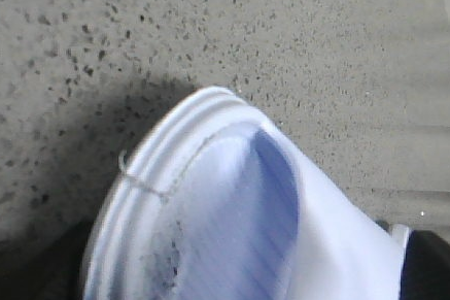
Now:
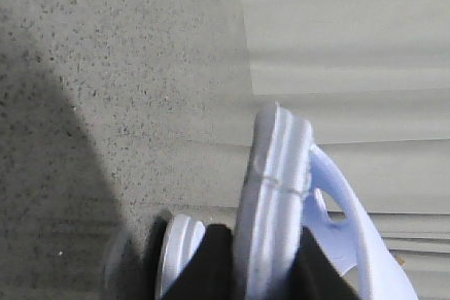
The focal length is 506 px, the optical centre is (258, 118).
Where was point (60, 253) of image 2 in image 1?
hidden
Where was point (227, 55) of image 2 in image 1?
[425, 33]
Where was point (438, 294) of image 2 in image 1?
out of view
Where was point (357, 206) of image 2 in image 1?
moved
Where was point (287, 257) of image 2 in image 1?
moved
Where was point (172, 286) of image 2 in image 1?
on the gripper
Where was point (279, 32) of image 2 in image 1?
out of view
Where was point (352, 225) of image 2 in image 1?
moved
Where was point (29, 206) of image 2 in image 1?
hidden
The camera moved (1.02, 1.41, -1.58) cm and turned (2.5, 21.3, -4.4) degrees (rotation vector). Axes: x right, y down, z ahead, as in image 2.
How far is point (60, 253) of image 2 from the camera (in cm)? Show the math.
In image 1: hidden, so can't triangulate
Estimated depth ≈ 22.1 cm
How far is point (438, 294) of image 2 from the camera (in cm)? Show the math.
In image 1: out of view, so can't triangulate
Estimated depth ≈ 122.6 cm
